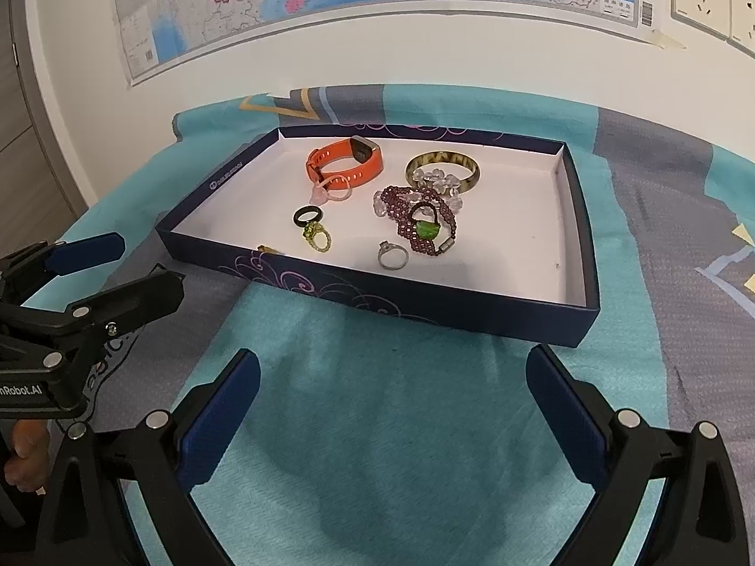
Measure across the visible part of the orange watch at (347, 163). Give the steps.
Physical size ≈ 6.5 cm
Edge pixels: (308, 177), (380, 152)
Apparent size = sqrt((380 - 308)^2 + (177 - 152)^2) = 76 px
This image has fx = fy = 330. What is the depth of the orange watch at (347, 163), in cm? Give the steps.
Distance = focal length * physical size / apparent size = 330 * 6.5 / 76 = 28.2 cm
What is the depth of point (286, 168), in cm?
31.0
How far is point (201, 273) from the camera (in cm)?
21.2
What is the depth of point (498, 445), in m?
0.117
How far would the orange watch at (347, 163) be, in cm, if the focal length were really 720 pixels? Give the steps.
Distance = focal length * physical size / apparent size = 720 * 6.5 / 76 = 61.6 cm
